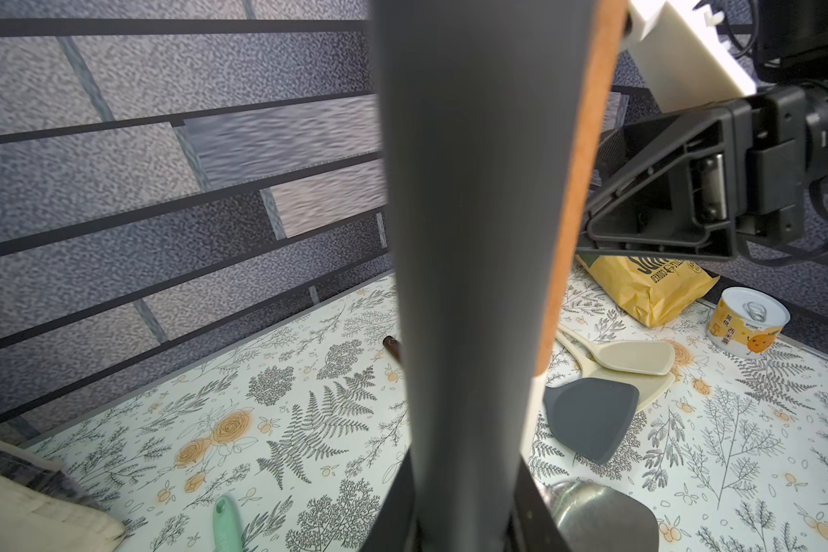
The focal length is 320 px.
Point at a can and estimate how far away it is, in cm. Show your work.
Location: (751, 317)
Endpoints: (733, 353), (762, 292)
Span in pixels = √((762 - 733)² + (353 - 292)²) = 68 px
Physical span ≈ 9.1 cm
Distance from the camera = focal length · physical span / span in pixels = 320 · 9.1 / 68 = 42.8 cm
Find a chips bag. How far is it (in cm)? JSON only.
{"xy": [651, 285], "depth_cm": 51.5}
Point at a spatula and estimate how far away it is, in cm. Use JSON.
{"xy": [645, 357], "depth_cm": 43.1}
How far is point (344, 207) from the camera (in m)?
0.567
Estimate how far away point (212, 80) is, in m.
0.392
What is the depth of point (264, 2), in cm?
39.7
